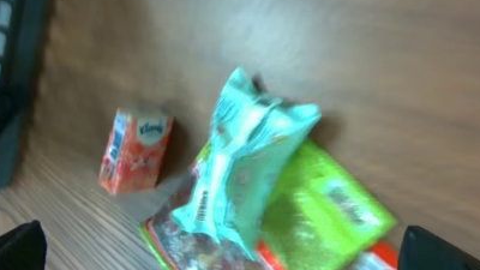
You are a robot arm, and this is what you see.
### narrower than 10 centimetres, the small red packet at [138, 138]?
yes

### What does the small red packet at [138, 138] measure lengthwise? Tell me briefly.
7.3 centimetres or so.

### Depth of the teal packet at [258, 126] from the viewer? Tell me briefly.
27.1 centimetres.

